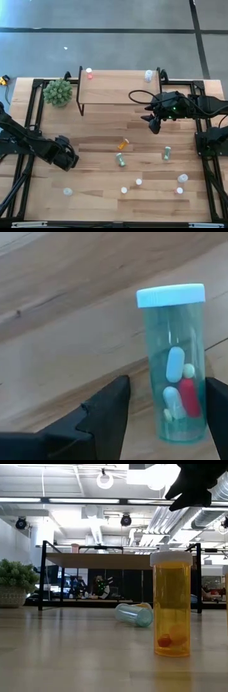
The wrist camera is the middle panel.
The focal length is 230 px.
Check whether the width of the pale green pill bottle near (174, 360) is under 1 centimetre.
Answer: No
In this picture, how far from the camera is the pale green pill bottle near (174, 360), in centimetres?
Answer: 10.4 centimetres
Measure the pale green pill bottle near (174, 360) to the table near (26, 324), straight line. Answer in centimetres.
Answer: 7.6 centimetres
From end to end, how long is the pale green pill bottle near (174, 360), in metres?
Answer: 0.069 metres
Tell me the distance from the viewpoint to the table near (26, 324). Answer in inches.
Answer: 4.6 inches
